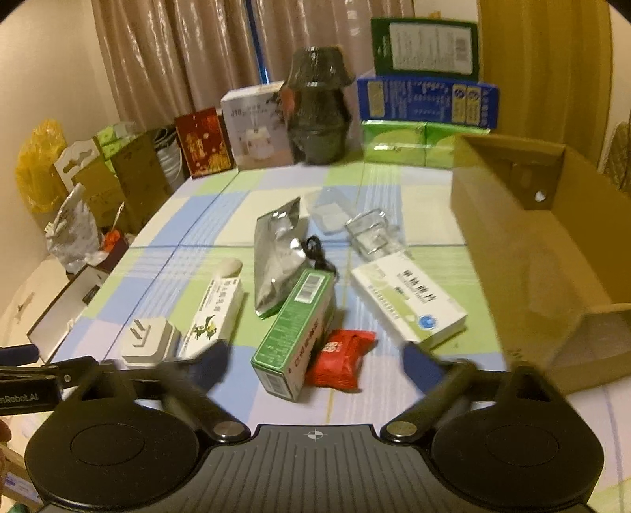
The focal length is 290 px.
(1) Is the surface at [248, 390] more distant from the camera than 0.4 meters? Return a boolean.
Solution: false
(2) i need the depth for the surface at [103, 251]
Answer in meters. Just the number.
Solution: 0.928
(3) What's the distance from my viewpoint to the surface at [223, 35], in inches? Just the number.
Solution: 43.6
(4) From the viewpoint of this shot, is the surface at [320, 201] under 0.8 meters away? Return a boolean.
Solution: true
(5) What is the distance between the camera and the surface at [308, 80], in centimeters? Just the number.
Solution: 47.0
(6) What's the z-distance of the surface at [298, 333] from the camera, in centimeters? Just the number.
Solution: 23.6
